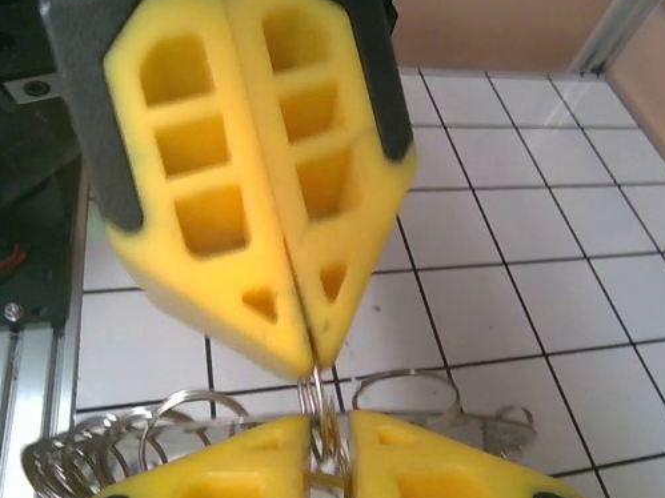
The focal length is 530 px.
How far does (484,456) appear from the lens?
0.073 meters

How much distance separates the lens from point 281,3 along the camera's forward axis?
3.22 inches

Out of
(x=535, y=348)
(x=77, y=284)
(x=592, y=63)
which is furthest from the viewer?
(x=592, y=63)

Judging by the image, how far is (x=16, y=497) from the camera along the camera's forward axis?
0.338 meters

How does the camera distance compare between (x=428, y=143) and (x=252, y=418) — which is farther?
(x=428, y=143)

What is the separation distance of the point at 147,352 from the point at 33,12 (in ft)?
1.149

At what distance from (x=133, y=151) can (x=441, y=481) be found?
0.209 feet

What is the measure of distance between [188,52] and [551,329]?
49.4cm

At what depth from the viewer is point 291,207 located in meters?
0.082

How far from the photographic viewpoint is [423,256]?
1.718 feet

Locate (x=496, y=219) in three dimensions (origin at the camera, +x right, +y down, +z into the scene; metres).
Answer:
(0.177, -0.033, 0.573)

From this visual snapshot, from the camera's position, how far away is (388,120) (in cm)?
8.6

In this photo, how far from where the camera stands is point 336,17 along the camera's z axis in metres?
0.084

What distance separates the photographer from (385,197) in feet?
0.283

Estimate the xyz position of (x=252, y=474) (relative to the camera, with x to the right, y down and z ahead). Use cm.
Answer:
(-1.1, 3.0, 7.0)

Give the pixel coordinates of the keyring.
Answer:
(392, 390)

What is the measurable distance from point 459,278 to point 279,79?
1.502 feet

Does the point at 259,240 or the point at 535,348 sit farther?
the point at 535,348
